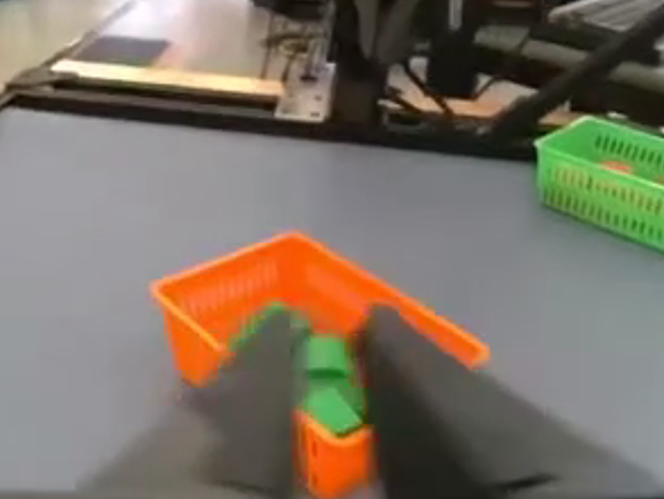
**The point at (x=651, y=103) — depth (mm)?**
816mm or so.

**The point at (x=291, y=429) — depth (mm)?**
74mm or so.

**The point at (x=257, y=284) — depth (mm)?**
453mm or so.

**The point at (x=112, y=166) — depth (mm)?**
655mm or so.

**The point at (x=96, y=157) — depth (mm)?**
666mm or so.

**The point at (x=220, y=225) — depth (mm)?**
582mm or so.

